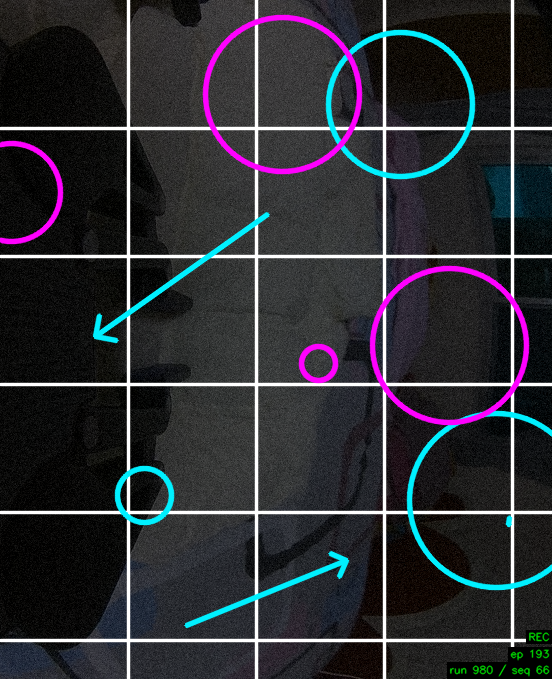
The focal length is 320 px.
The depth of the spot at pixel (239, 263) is 15.8 centimeters.
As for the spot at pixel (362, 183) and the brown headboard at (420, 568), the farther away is the brown headboard at (420, 568).
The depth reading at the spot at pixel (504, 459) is 127.0 centimeters.
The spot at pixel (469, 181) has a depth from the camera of 131.9 centimeters.
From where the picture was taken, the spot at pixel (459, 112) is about 113.1 centimeters away.
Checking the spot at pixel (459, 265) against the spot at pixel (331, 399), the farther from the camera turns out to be the spot at pixel (459, 265).
